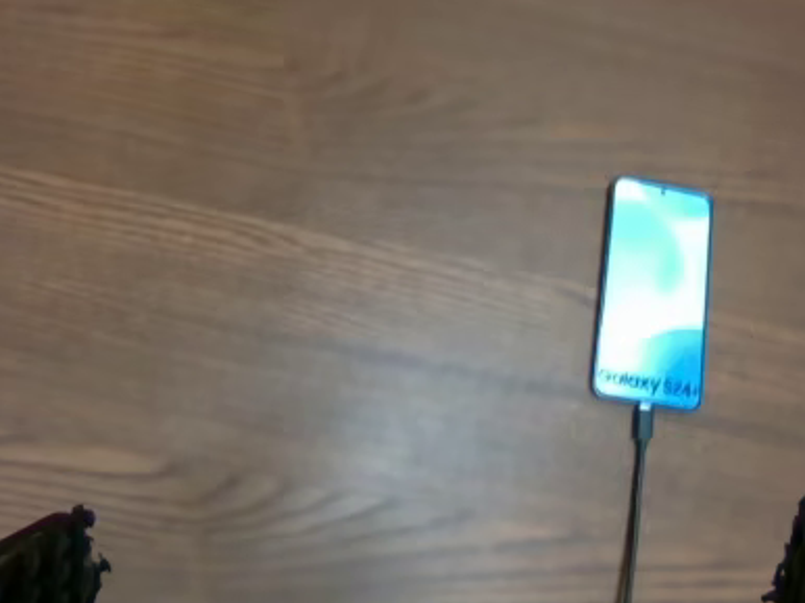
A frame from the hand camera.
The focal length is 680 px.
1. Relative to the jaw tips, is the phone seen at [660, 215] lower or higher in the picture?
Higher.
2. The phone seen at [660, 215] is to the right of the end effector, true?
Yes.
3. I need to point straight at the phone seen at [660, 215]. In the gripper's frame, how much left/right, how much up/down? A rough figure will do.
Right: 17 centimetres, then down: 8 centimetres.
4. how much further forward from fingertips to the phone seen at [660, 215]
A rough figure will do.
About 39 centimetres.
